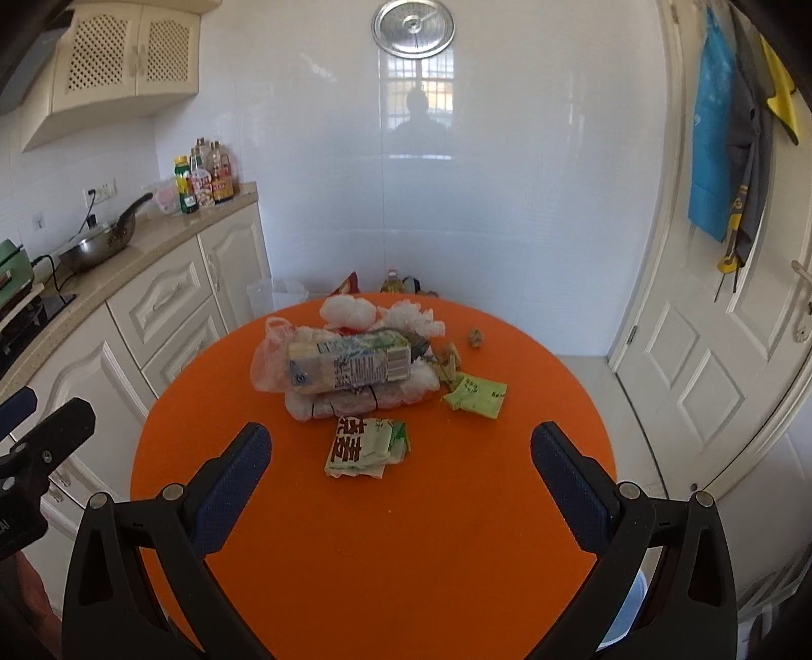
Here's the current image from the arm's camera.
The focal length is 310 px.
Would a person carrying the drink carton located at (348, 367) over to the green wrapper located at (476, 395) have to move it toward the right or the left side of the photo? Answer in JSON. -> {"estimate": "right"}
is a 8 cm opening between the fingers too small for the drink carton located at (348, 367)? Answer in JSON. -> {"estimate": false}
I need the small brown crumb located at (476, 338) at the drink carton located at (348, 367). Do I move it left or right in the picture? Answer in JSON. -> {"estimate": "left"}
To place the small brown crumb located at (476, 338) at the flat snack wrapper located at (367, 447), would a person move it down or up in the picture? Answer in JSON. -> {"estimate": "down"}
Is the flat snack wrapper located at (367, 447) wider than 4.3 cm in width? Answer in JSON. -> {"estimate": true}
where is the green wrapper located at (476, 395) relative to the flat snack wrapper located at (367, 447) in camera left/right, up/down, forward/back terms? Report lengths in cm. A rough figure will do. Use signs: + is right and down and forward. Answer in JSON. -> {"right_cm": 12, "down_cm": -5, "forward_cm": 4}
